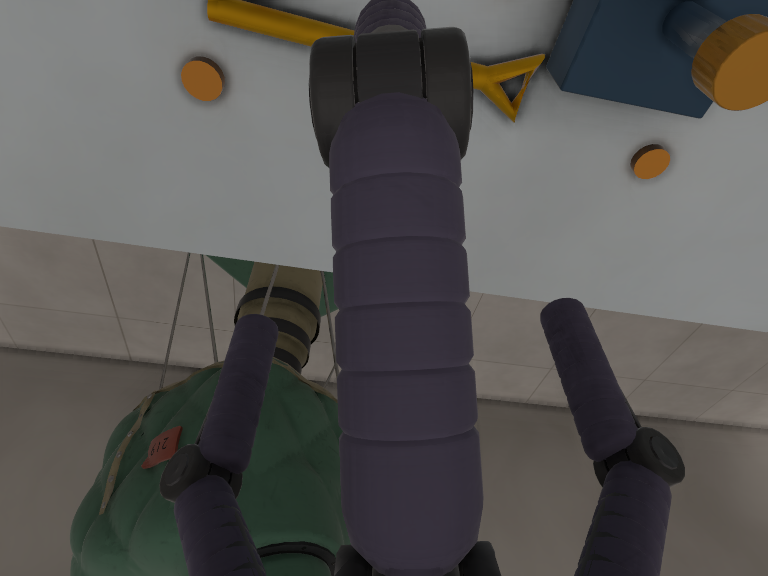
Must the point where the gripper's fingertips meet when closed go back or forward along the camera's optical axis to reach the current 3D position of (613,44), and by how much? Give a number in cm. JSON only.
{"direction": "forward", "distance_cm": 14.3}

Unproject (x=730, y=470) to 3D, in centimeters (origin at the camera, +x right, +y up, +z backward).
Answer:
(144.6, -76.2, -195.8)

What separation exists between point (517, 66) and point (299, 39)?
142 millimetres

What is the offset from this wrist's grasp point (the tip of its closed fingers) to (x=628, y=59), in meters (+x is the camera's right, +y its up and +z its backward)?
(0.141, 0.127, -0.148)

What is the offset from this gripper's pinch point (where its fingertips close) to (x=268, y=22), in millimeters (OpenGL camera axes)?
(-77, 153, -157)

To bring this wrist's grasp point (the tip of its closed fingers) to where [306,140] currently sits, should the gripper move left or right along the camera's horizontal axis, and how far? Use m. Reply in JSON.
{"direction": "left", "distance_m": 0.065}

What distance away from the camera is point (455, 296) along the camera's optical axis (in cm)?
4.4

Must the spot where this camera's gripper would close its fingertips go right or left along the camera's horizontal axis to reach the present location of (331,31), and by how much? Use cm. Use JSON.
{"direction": "left", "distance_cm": 3.8}

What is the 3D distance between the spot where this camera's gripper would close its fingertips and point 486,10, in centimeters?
24.2

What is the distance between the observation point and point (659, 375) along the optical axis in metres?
1.858

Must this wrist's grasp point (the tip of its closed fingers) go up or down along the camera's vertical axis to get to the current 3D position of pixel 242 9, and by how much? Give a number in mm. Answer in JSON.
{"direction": "up", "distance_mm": 159}

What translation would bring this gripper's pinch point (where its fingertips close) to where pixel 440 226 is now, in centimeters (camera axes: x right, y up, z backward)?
(0.0, -0.5, 8.9)

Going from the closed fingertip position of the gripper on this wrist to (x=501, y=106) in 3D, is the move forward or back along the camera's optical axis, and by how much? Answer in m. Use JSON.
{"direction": "forward", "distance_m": 0.195}

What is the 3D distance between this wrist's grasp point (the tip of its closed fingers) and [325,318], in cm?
150.9

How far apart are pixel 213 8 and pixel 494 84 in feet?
0.603

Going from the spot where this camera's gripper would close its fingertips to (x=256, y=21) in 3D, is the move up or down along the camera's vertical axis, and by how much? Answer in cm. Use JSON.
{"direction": "up", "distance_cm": 15.4}

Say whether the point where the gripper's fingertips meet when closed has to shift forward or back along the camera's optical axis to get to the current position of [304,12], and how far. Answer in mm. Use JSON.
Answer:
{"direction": "forward", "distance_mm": 167}

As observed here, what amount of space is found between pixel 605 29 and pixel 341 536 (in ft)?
1.937

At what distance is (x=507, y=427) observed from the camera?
1901 millimetres

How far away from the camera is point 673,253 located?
44.1cm
